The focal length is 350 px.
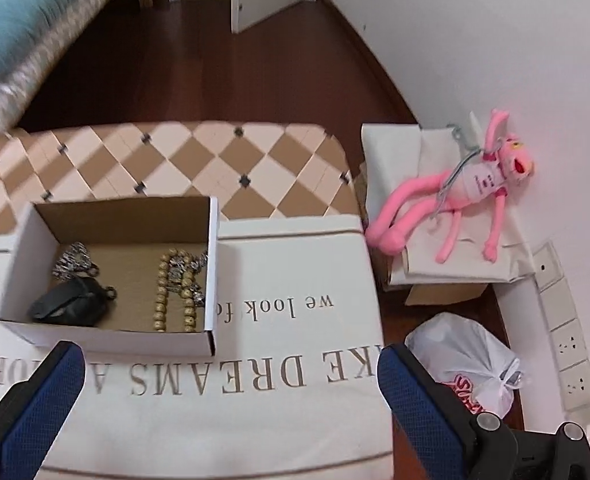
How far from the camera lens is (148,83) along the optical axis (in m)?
1.20

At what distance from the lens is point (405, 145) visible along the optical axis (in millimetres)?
834

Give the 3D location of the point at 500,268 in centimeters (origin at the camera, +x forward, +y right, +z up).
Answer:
(70.0, 46.7, -6.0)

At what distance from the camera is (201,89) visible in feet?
3.95

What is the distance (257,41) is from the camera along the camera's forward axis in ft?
4.82

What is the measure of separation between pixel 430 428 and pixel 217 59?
1.54 m

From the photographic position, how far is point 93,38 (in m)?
1.40

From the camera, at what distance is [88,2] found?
774mm

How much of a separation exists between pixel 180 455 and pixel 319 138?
0.40 meters

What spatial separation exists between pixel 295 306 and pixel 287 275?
32mm

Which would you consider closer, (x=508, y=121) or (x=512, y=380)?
(x=512, y=380)

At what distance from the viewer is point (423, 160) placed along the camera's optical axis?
83.0cm

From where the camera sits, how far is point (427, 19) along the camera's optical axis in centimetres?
93.1

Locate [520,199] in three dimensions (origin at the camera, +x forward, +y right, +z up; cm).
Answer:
(69.4, 52.7, 9.2)

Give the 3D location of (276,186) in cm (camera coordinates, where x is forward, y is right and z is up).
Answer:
(39.9, -2.0, 6.0)

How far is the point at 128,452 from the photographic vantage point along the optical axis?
0.23 metres

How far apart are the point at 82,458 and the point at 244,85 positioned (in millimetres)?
1289

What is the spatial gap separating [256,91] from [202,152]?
0.94 meters

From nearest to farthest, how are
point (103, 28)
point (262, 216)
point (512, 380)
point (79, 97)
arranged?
point (262, 216) → point (512, 380) → point (79, 97) → point (103, 28)

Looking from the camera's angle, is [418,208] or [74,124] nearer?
[418,208]

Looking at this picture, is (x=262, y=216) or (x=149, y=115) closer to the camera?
(x=262, y=216)

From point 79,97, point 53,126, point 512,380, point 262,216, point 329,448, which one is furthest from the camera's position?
point 79,97

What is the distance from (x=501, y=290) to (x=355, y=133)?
706mm
